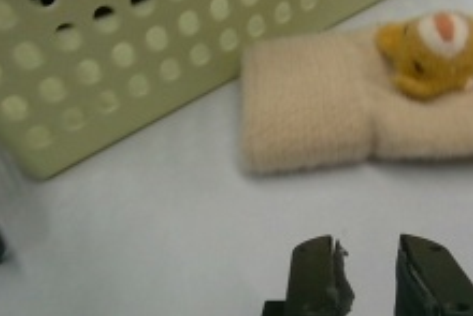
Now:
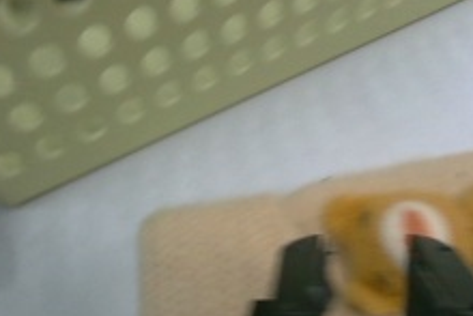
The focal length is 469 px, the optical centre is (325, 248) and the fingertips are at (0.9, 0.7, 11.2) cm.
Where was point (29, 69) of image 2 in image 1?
[53, 45]
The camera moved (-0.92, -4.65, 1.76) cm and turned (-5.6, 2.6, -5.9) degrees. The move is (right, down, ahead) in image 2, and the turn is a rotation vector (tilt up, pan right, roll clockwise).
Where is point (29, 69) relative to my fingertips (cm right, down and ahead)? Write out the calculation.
Same point in image 1: (53, 45)
Lens distortion: small
With the camera's turn undone = (53, 45) rotated by (5.6, -2.6, 5.9) degrees = (35, -50)
Parallax in y = -50 − 69 = -119 px
Pixels from centre = -50 − 248 = -298 px
Depth = (focal length × move down − pixels from centre × move ahead) / parallax = (469 × (-4.65) − (-298) × 1.76) / (-119) = (-2180.85 − (-524.48)) / (-119) = -1656.37 / (-119) = 13.9 cm
Right of the camera ≈ -8.9 cm
Down from the camera ≈ -5.4 cm
Offset = (right, down, depth) − fingertips = (-8.9, -5.4, 13.9) − (0.9, 0.7, 11.2) = (-9.8, -6.1, 2.7) cm
Between the fingers? no
